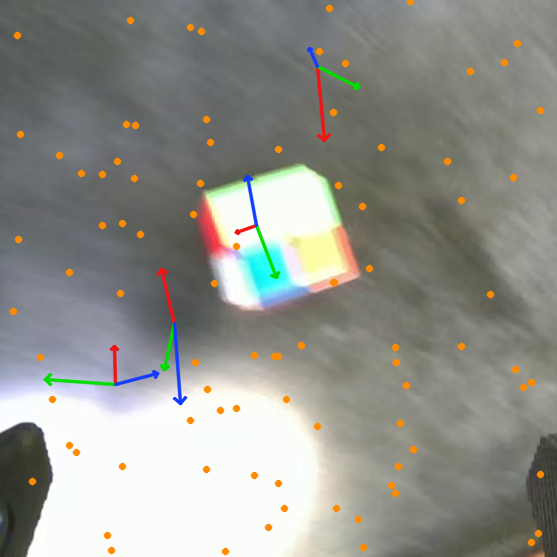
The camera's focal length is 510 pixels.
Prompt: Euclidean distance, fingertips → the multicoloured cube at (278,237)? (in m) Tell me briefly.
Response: The multicoloured cube at (278,237) sits 0.141 metres from the gripper's fingertips.

